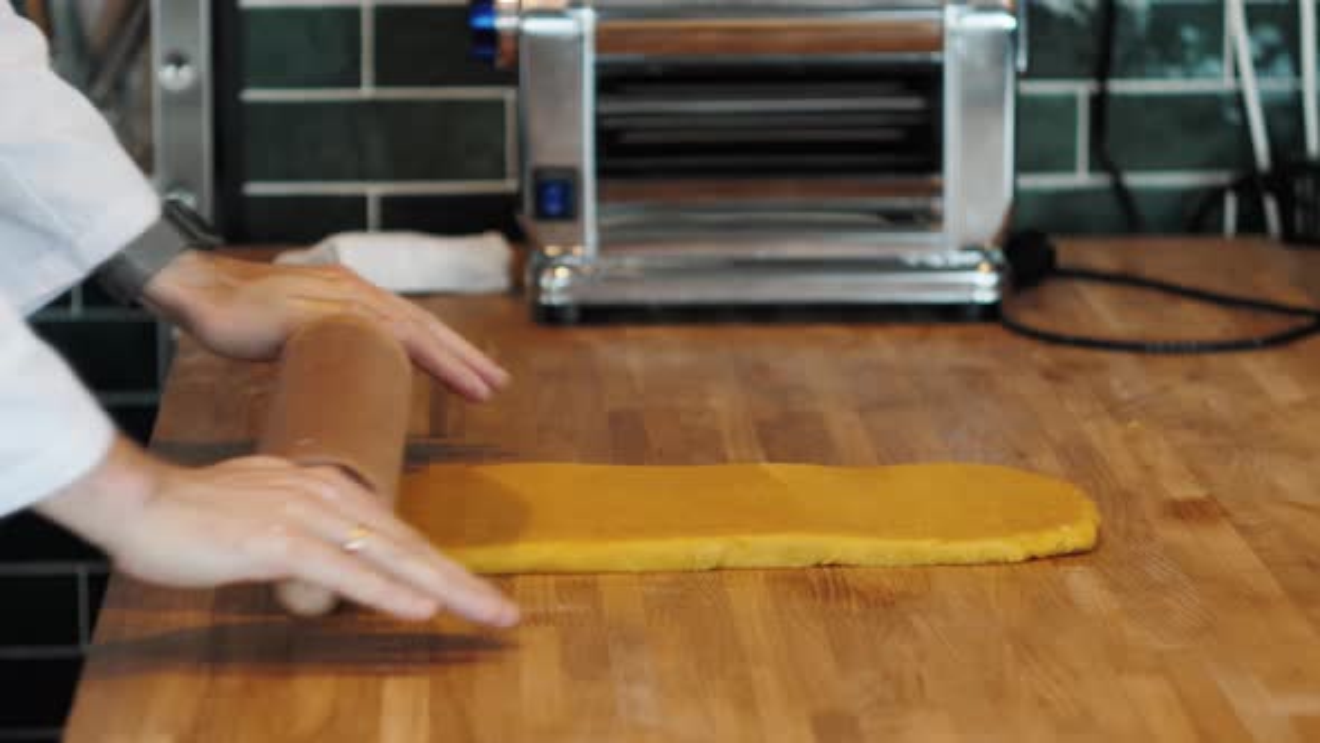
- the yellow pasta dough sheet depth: 4.6 feet
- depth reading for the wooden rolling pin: 4.4 feet
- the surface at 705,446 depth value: 5.0 feet
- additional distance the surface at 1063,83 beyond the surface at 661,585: 2.0 feet
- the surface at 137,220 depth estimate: 4.8 feet
